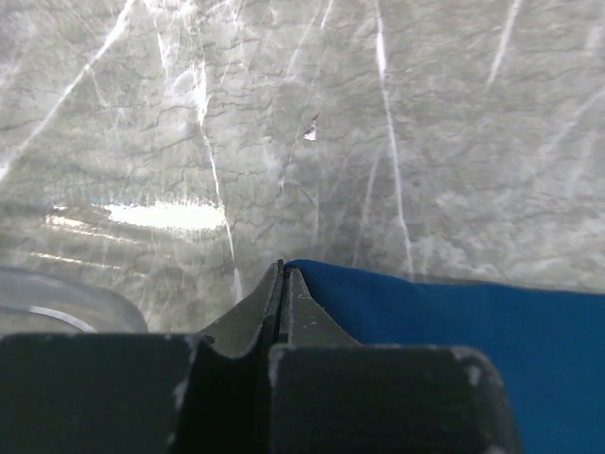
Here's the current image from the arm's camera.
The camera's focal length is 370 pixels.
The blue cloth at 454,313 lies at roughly 21.4 cm from the camera.
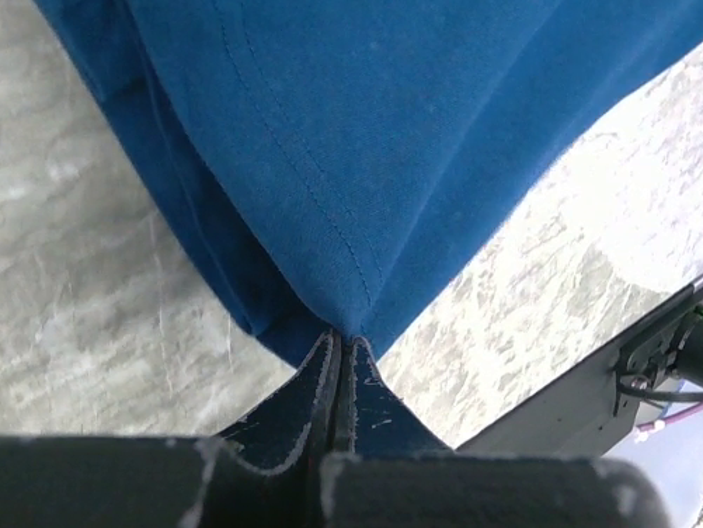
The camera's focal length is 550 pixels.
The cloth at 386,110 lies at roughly 18.2 cm from the camera.
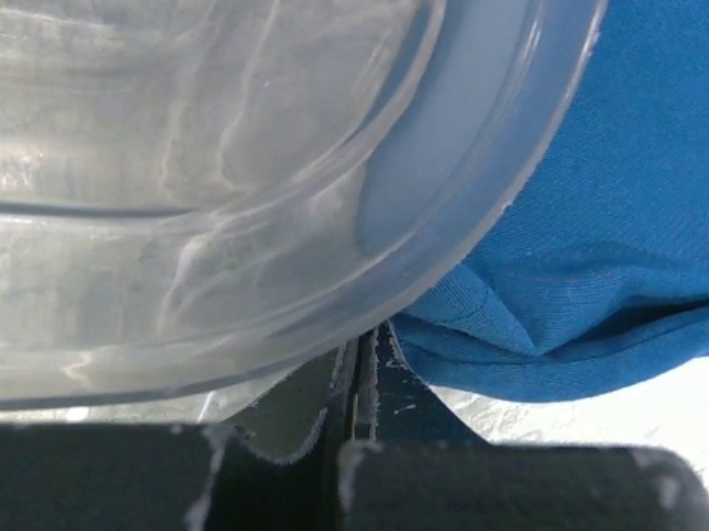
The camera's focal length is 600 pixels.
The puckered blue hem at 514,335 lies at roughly 18.9 cm from the camera.
